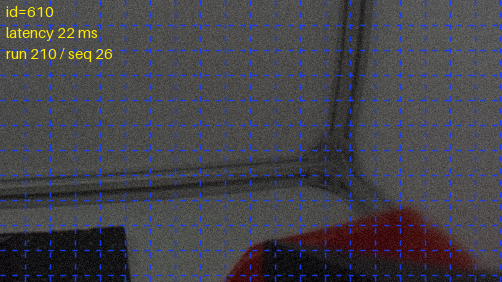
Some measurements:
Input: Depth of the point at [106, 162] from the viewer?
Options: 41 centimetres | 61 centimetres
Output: 61 centimetres
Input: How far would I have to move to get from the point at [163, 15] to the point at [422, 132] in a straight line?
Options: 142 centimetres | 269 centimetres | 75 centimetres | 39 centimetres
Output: 39 centimetres
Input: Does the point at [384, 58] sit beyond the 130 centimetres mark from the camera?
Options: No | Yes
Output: No
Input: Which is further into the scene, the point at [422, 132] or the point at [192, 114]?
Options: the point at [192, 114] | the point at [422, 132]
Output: the point at [192, 114]
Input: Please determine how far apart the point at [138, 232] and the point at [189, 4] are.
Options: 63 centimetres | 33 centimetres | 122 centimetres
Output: 33 centimetres
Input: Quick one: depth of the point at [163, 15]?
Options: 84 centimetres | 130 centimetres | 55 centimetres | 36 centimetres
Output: 55 centimetres
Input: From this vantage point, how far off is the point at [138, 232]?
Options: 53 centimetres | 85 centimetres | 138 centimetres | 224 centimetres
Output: 53 centimetres
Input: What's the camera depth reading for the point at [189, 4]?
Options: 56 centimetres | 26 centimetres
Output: 56 centimetres
